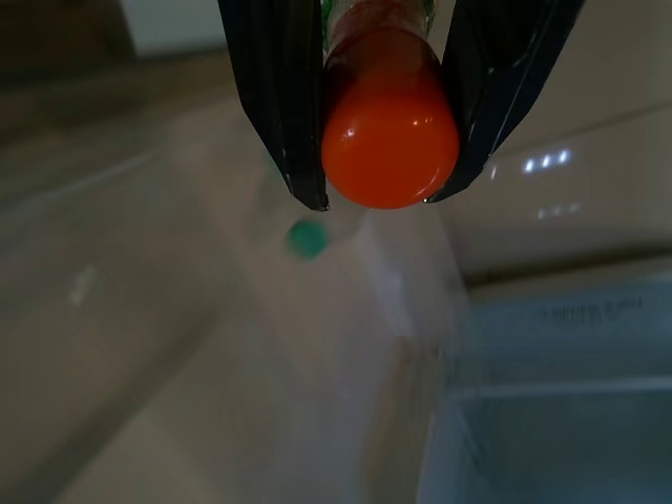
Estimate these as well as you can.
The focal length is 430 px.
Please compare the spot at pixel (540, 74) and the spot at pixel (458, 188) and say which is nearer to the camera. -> The spot at pixel (540, 74)
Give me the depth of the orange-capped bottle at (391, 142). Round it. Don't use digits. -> Seven centimetres
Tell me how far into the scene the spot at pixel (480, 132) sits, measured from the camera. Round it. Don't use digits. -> Eight centimetres
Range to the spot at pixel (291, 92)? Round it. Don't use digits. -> Seven centimetres
